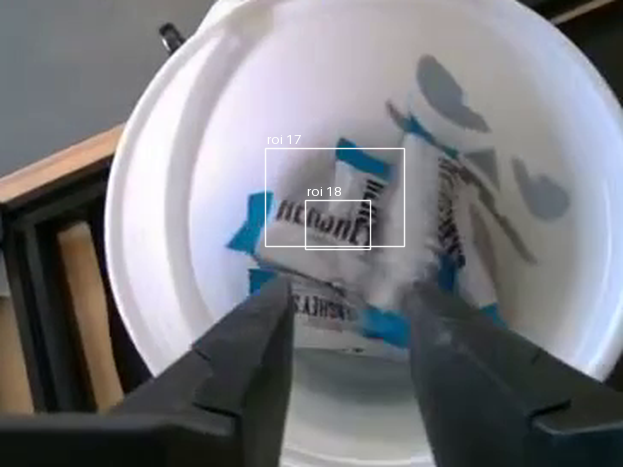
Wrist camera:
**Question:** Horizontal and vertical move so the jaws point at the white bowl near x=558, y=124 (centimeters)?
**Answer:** right: 6.7, then up: 2.3

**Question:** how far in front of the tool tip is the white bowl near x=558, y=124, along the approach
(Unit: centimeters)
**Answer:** 7.2

